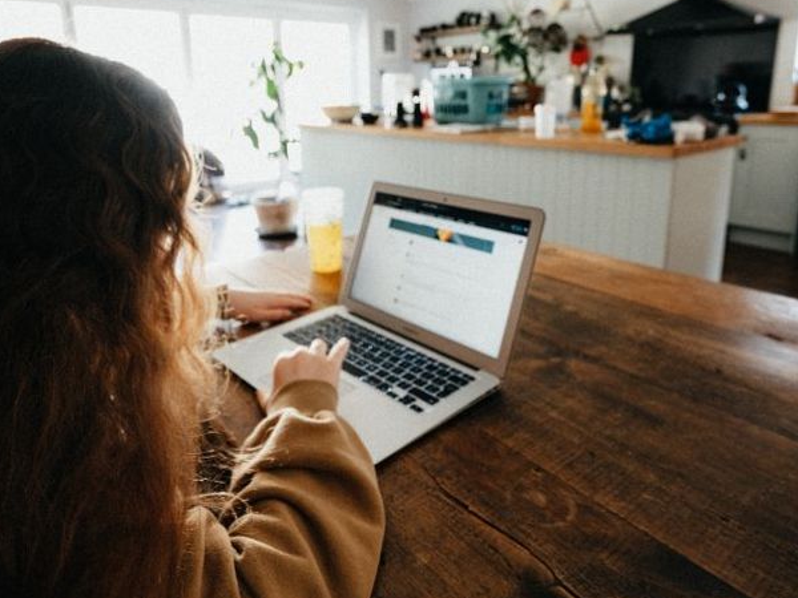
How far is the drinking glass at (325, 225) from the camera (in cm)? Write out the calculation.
Opposite edges: (323, 187), (322, 275)
Actual size ≈ 18.9 cm
Apparent size = sqrt((323 - 322)^2 + (275 - 187)^2) = 88 px
Focal length ≈ 610 px
Depth = focal length * actual size / apparent size = 610 * 18.9 / 88 = 131.0 cm
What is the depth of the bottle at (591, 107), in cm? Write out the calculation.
Opposite edges: (591, 74), (591, 134)
Actual size ≈ 27.1 cm
Apparent size = 134 - 74 = 60 px
Depth = focal length * actual size / apparent size = 610 * 27.1 / 60 = 275.5 cm
